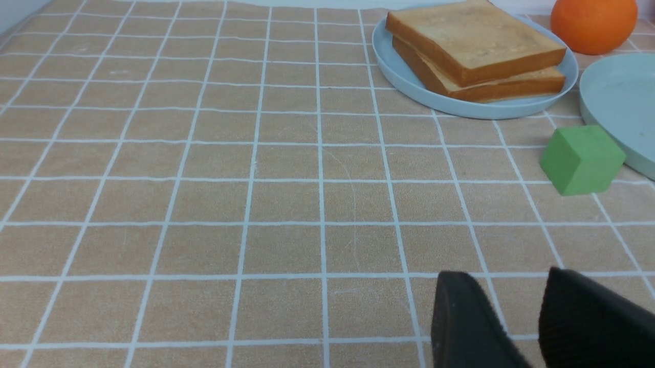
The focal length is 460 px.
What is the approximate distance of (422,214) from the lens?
0.994ft

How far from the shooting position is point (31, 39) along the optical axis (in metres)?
0.43

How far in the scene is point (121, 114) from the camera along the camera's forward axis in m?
0.36

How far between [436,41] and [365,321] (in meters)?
0.26

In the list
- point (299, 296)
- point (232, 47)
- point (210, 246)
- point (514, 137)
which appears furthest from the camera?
point (232, 47)

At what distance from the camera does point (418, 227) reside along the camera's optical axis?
0.29 metres

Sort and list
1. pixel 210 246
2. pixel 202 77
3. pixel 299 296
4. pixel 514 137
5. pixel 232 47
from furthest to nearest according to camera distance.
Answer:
pixel 232 47
pixel 202 77
pixel 514 137
pixel 210 246
pixel 299 296

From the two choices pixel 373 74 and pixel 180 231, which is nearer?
pixel 180 231

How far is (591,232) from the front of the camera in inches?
11.83

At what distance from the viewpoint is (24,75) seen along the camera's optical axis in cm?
38.6

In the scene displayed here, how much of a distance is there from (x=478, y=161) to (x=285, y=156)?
0.14 m

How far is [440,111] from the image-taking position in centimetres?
38.6

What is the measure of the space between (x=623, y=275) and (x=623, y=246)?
0.02 m

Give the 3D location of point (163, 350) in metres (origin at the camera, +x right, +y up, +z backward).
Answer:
(-0.082, -0.079, -0.228)

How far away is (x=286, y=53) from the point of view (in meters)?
0.44

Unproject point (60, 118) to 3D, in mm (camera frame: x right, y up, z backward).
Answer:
(-204, 54, -350)

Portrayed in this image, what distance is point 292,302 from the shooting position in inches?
9.90

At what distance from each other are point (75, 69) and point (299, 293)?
29.4 centimetres

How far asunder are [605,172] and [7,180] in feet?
1.30

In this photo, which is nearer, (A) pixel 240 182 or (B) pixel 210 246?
(B) pixel 210 246

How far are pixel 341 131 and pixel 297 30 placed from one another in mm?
168

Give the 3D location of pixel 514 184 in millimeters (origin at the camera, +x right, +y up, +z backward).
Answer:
(130, 3, -329)

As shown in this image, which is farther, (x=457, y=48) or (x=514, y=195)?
(x=457, y=48)
